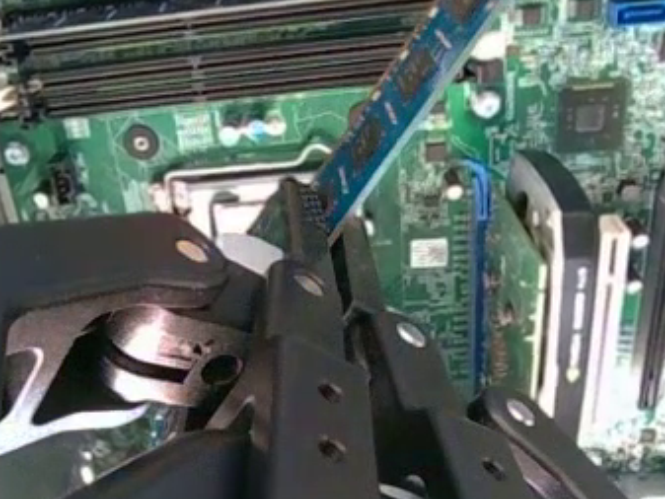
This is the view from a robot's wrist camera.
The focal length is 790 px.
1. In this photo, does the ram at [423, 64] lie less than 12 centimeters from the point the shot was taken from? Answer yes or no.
no
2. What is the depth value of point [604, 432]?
~32.6 centimeters
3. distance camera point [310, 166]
~26.5 centimeters
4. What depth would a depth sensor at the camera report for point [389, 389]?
~11.5 centimeters
